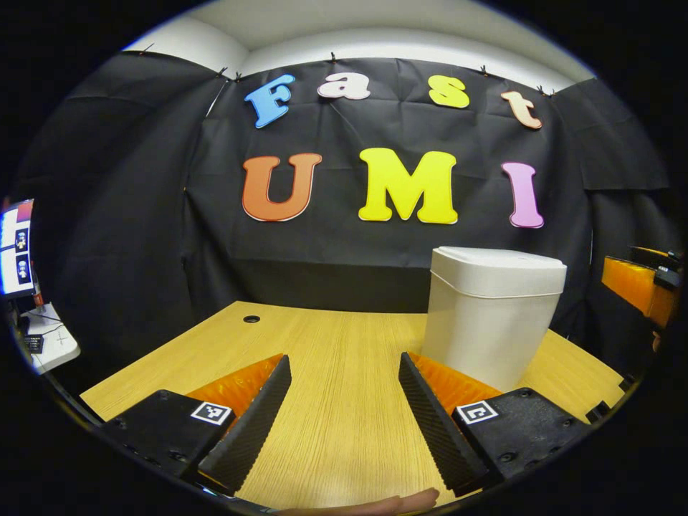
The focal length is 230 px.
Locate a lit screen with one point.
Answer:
(15, 247)

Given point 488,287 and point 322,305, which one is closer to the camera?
point 488,287

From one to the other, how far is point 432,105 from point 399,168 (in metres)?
0.380

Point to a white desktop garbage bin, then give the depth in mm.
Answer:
[491,315], 226 mm

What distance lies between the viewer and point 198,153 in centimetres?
69.1

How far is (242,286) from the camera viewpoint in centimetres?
75.4

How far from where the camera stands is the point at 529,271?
20.6 cm

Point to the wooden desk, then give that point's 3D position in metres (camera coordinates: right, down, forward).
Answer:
(337,373), at (-0.013, 0.248, 0.386)

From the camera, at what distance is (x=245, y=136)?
0.705 metres

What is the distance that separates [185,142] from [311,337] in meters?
0.918

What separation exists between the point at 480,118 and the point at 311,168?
759 mm

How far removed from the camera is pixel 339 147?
0.702 meters

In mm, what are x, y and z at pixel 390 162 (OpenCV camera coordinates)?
(154, -362, 690)

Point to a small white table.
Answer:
(51,340)

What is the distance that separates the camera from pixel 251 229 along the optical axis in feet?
2.390

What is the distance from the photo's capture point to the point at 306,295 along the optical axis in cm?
73.1

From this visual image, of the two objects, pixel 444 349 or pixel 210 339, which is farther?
pixel 210 339

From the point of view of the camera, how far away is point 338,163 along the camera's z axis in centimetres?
70.6

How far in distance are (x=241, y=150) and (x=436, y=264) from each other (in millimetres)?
801

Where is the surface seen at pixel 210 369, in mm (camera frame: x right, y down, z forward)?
(-267, 247, 345)

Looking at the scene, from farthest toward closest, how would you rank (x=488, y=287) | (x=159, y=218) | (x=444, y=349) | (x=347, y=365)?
(x=159, y=218) → (x=347, y=365) → (x=444, y=349) → (x=488, y=287)
